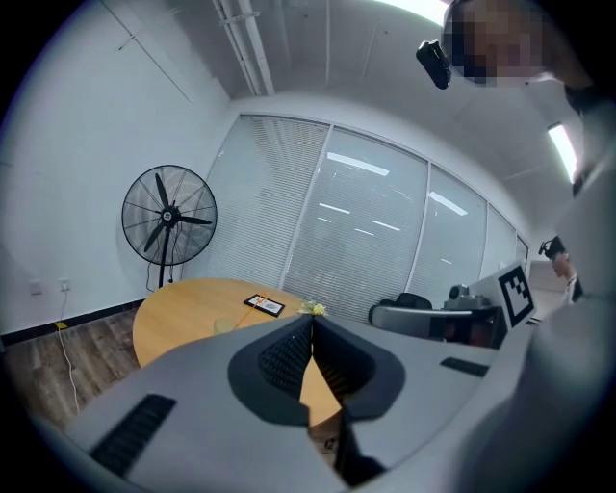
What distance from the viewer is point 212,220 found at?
3.536 ft

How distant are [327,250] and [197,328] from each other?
99.7 centimetres

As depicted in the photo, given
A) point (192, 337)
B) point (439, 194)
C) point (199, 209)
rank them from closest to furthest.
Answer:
point (192, 337) → point (199, 209) → point (439, 194)

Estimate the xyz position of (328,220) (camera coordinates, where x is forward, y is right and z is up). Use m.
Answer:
(1.203, 0.157, 0.198)

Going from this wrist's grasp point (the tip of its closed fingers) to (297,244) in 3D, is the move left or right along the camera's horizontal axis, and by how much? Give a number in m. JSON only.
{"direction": "left", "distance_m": 0.109}

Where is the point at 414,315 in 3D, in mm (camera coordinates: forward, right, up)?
(112, 99, -67)

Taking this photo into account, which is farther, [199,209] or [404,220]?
[404,220]

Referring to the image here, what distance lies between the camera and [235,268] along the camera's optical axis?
1.221 meters

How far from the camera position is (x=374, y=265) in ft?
3.841

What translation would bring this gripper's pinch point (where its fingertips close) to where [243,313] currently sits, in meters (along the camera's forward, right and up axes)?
(0.510, -0.322, -0.276)

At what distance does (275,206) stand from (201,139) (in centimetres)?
113.0

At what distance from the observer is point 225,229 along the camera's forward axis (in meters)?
1.237

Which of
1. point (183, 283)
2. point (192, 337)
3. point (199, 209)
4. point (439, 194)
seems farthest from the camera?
point (439, 194)

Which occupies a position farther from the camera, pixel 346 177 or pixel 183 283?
pixel 346 177

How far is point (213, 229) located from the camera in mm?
1085

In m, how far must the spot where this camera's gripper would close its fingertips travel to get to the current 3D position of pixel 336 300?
1.165

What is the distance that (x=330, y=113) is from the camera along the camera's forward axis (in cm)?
123.3

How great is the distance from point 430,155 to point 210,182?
2.393 metres

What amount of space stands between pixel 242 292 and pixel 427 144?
2305mm

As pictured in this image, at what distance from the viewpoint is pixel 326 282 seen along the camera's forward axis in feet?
3.881

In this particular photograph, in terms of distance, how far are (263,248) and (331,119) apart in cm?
147.8

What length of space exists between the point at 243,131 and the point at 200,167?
60.5cm

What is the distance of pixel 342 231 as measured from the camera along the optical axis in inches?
47.04

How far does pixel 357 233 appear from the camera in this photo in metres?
1.188

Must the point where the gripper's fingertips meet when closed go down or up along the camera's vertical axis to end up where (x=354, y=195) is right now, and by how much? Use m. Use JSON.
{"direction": "up", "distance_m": 0.477}

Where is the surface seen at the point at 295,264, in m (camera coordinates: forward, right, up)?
(1.201, -0.117, -0.166)
